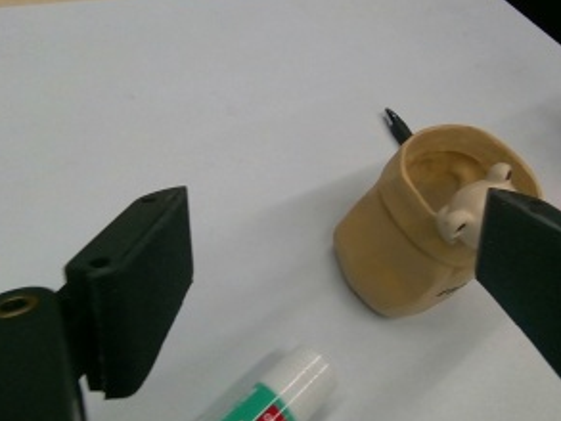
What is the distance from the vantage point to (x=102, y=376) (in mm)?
73

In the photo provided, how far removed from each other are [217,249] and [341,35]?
24.5 centimetres

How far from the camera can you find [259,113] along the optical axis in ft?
0.957

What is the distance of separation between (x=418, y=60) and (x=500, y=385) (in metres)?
0.282

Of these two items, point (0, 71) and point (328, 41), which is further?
point (328, 41)

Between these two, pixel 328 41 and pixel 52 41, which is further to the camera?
pixel 328 41

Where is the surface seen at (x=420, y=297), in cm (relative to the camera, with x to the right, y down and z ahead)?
(6.8, 4.2, 19.6)

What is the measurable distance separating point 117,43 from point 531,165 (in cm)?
33.1

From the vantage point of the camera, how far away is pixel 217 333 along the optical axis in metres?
0.202

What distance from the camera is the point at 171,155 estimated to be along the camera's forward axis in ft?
0.839

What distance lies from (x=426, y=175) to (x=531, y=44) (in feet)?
1.097

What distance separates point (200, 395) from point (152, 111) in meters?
0.176

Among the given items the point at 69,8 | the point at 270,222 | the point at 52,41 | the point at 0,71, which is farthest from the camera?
the point at 69,8

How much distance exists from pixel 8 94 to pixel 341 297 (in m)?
0.230

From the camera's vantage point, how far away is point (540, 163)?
12.92 inches

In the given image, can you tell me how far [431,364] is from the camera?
21.3 centimetres

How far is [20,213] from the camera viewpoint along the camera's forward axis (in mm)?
217

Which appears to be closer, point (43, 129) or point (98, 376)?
point (98, 376)

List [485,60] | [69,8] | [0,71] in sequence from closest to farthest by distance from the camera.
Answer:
[0,71] < [69,8] < [485,60]

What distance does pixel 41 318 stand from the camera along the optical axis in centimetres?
6.8

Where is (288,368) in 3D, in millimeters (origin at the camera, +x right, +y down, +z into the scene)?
(4, 67, 176)

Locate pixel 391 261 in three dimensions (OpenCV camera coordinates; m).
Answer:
(0.052, 0.024, 0.192)

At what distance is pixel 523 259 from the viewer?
0.270 feet
